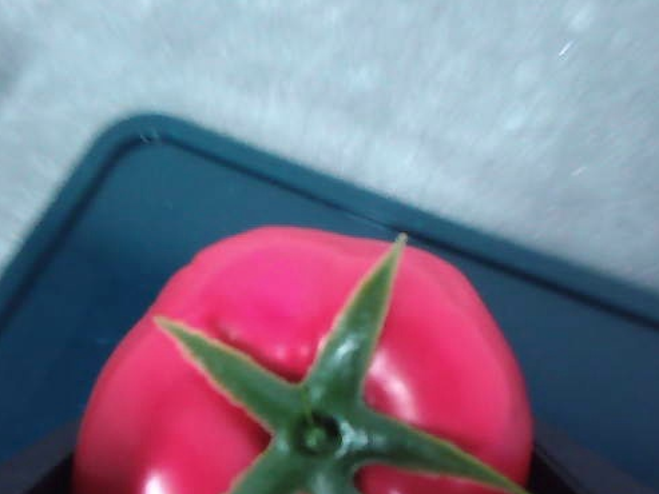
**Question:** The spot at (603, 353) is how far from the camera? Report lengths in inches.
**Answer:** 8.1 inches or so.

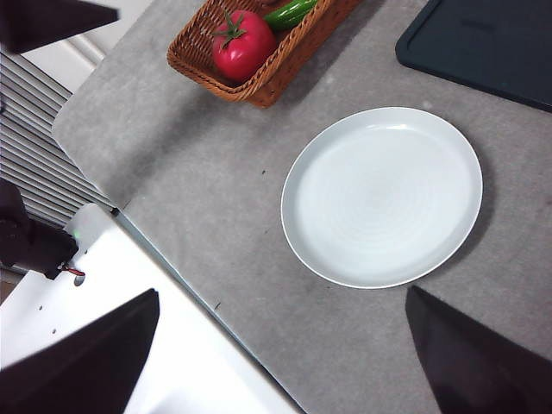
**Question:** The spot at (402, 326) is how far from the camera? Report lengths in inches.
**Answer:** 12.5 inches or so.

